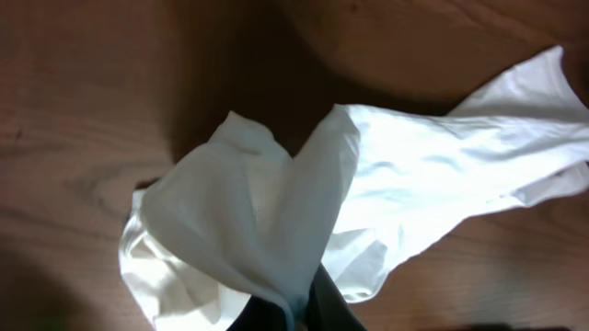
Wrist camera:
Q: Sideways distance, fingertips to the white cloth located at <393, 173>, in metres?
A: 0.100 metres to the right
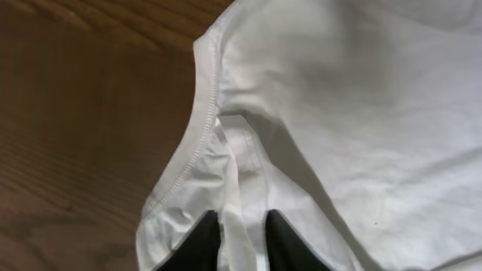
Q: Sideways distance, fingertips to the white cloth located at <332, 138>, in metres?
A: 0.081 metres to the right
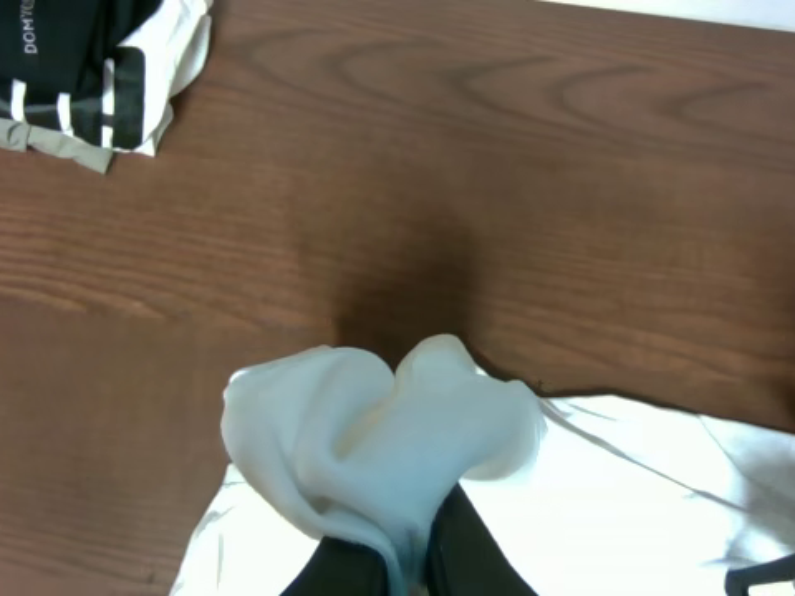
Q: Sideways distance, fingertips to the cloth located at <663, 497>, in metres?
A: 0.179 metres to the right
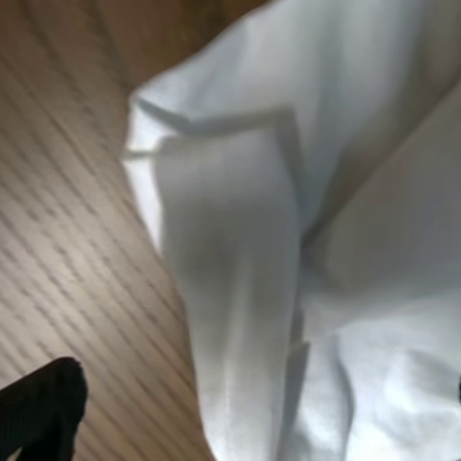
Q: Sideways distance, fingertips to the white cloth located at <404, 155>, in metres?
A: 0.040 metres to the right
